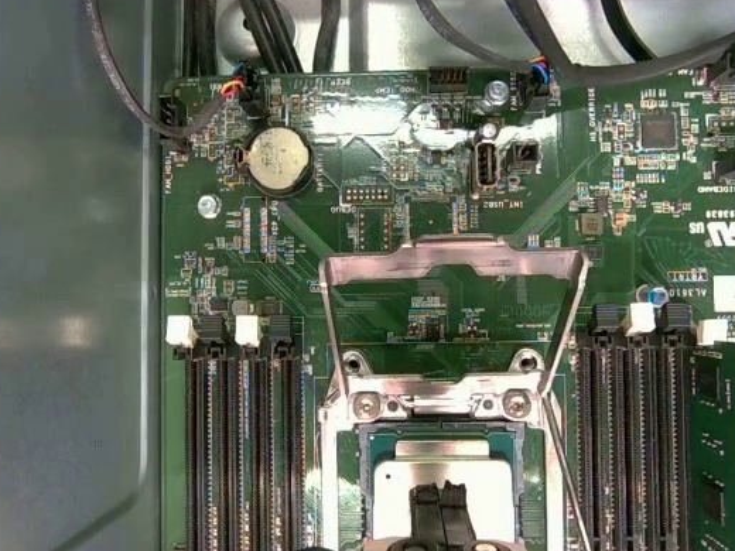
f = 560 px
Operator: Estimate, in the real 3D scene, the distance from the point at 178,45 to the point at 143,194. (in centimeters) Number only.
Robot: 5.9
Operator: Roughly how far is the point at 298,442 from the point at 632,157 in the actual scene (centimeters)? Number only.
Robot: 14.1
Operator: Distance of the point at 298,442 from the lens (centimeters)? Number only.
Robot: 17.7
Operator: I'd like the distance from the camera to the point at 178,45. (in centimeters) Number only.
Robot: 20.1
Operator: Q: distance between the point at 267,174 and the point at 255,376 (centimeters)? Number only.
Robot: 6.4
